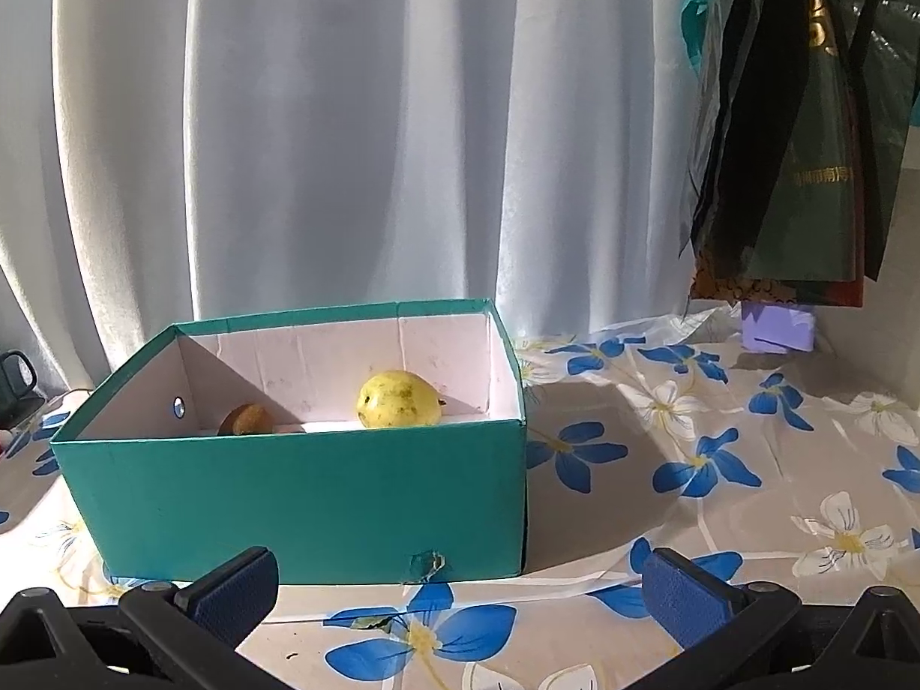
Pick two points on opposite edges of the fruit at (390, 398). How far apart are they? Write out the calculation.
Physical size: about 6.6 cm
Endpoints: (357, 400), (439, 397)
Size in pixels = sqrt((439 - 357)^2 + (400 - 397)^2) = 82 px
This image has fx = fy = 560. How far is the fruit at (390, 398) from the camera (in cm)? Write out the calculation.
Distance from the camera = focal length * physical size / size in pixels = 560 * 6.6 / 82 = 45.1 cm
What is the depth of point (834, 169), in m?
0.310
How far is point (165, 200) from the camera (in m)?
0.502
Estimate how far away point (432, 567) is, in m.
0.321
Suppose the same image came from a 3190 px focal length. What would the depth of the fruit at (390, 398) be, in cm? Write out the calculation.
Distance from the camera = focal length * physical size / size in pixels = 3190 * 6.6 / 82 = 256.8 cm
